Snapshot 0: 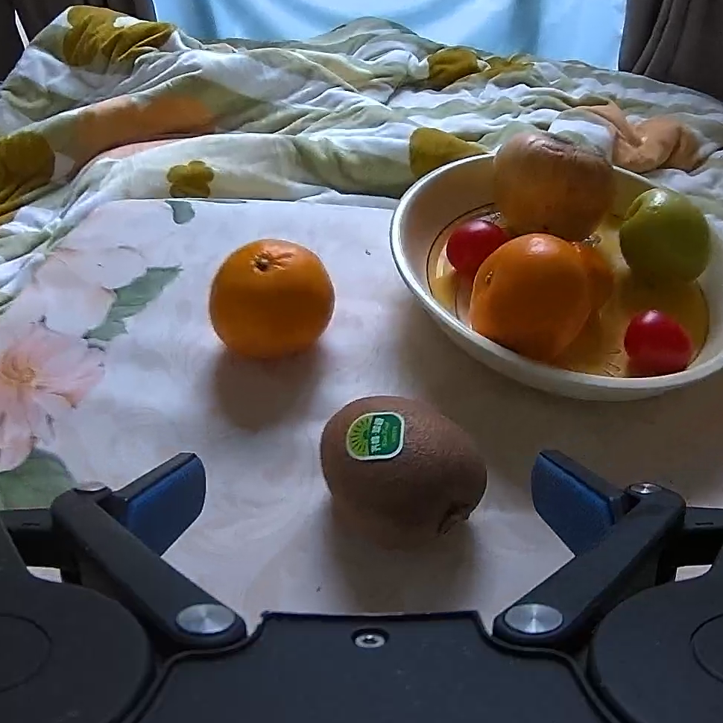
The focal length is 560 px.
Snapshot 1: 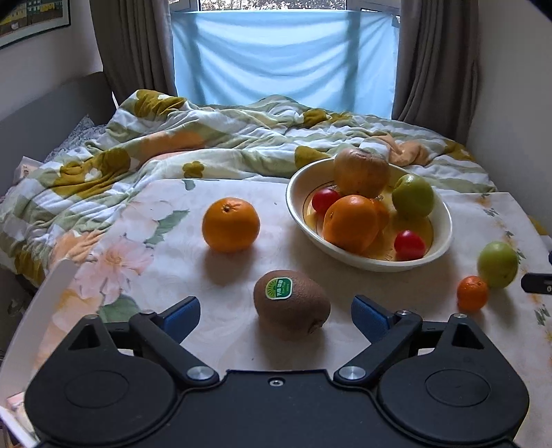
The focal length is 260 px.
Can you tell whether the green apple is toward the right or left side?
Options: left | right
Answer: right
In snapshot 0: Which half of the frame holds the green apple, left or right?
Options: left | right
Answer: right
